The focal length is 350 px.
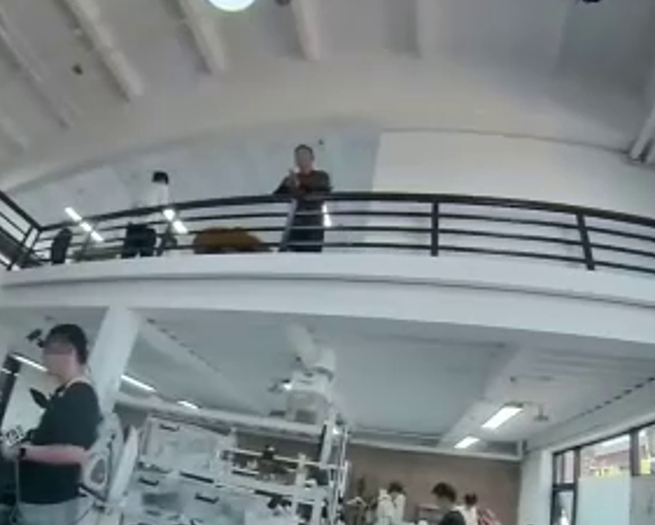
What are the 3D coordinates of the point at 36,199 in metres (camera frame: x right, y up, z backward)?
(-5.870, 1.633, -6.263)

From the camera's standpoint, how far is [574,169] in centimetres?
315.7

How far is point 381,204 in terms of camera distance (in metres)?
3.189

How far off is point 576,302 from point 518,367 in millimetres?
1275

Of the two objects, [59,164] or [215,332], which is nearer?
[215,332]

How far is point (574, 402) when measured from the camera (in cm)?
366.6

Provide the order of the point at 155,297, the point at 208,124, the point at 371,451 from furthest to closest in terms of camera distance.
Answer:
1. the point at 371,451
2. the point at 208,124
3. the point at 155,297

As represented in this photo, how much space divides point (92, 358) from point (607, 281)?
3957 mm

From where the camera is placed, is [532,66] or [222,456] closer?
[222,456]

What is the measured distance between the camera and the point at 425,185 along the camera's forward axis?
326.3 centimetres

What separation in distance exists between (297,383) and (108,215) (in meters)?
3.117

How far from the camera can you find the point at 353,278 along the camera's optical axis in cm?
242.8

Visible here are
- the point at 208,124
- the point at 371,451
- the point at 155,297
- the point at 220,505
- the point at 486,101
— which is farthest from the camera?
the point at 371,451

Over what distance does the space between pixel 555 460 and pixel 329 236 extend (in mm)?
5280

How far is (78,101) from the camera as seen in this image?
5.119 metres

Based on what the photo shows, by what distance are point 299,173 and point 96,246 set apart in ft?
8.250

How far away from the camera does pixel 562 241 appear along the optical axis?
256.7 cm

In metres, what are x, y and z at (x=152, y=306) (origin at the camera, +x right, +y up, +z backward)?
(-1.426, -0.309, -2.712)

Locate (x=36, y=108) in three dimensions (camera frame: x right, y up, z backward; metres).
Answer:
(-4.776, 2.899, -5.063)

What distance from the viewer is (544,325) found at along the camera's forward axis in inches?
79.80

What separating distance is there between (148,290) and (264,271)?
109.3 centimetres

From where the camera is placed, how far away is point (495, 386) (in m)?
3.334
